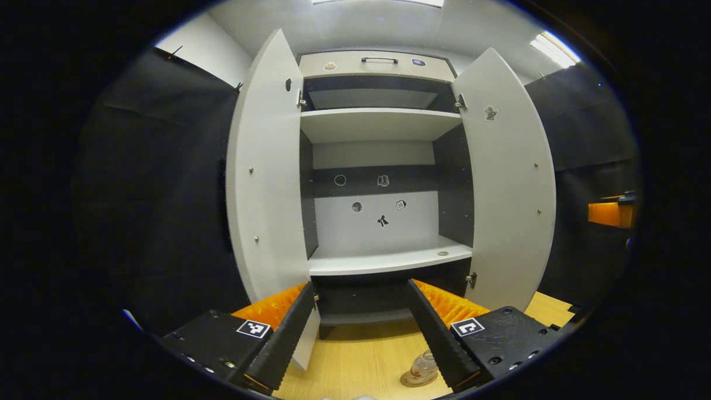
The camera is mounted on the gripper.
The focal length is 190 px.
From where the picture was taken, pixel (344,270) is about 16.2 inches away.
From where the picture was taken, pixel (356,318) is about 17.0 inches away.
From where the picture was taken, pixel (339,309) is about 19.0 inches away.
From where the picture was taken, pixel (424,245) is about 22.2 inches away.
